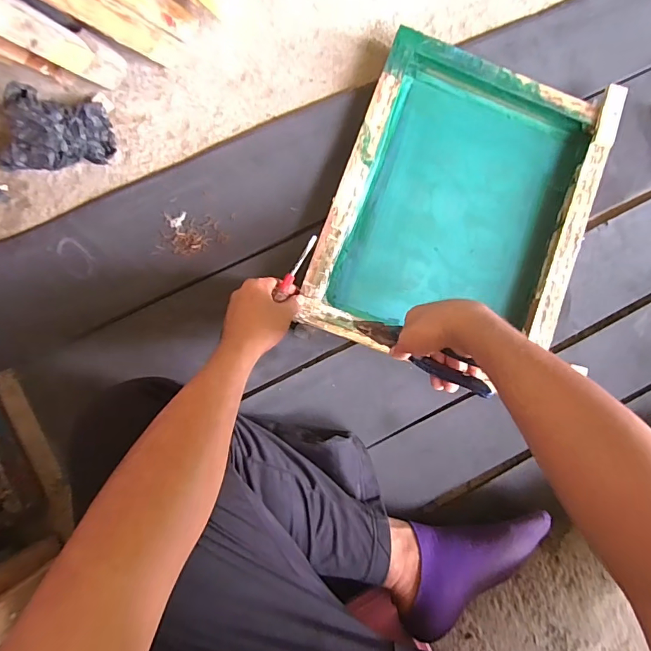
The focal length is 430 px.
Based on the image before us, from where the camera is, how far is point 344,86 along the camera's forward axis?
0.658 meters

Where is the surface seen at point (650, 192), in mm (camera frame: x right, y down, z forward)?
(512, -209, 653)

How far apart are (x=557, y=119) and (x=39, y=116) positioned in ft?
2.332

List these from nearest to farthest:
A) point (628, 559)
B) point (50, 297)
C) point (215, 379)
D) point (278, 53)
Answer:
point (628, 559) < point (215, 379) < point (50, 297) < point (278, 53)

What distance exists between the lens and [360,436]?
0.609 meters

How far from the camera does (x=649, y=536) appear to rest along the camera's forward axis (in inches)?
9.96

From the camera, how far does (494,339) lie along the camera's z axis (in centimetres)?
37.0

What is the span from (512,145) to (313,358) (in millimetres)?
448

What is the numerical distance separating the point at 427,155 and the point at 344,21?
0.250 m

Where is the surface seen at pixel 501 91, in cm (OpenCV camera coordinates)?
(26.3, -34.9, 62.8)

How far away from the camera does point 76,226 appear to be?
0.615 meters

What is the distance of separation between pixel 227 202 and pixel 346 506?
444mm

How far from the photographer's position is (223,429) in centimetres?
43.9

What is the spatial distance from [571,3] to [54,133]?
0.812 m

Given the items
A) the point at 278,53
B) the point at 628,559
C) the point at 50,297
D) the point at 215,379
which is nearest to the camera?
the point at 628,559

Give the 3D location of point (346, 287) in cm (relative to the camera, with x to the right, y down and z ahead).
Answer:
(3.2, -5.6, 62.6)

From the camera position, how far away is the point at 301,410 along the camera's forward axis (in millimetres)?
604

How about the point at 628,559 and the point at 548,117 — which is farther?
the point at 548,117

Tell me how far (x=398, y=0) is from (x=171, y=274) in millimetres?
558

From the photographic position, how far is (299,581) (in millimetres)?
456

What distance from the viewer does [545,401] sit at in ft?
1.052

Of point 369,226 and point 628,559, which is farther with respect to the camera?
point 369,226
